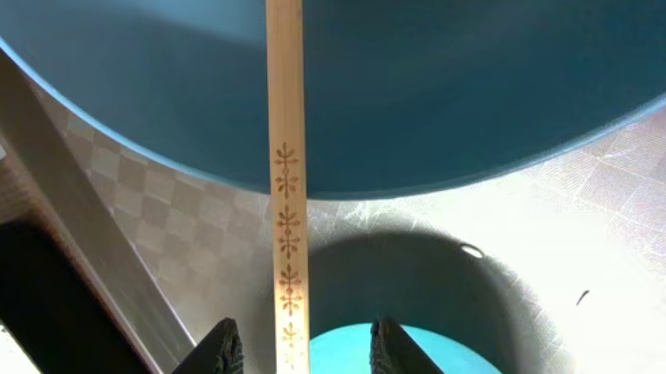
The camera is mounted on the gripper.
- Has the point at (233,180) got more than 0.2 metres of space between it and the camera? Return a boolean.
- False
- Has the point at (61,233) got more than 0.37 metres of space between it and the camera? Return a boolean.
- False
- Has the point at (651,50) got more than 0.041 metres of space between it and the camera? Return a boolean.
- True
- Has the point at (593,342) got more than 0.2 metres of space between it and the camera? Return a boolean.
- False
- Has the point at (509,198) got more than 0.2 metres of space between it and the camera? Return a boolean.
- False
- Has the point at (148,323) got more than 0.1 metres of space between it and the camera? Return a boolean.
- True
